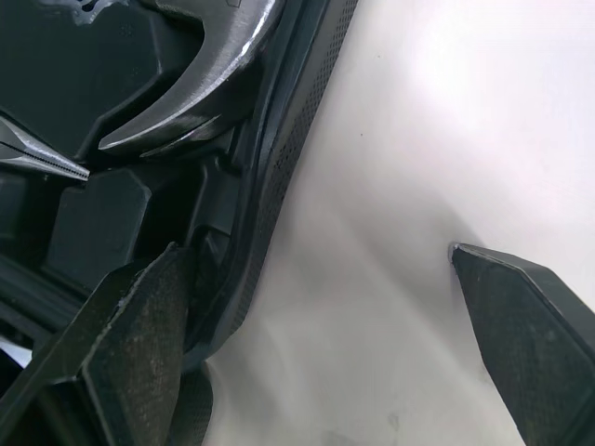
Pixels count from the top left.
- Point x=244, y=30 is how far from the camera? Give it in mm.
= 80
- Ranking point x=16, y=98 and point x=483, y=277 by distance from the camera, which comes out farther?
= point x=16, y=98
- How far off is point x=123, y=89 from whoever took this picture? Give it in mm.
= 90
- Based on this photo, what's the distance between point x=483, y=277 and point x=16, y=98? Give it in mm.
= 133
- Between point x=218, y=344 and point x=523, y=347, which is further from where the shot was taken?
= point x=218, y=344
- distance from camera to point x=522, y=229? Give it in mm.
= 95
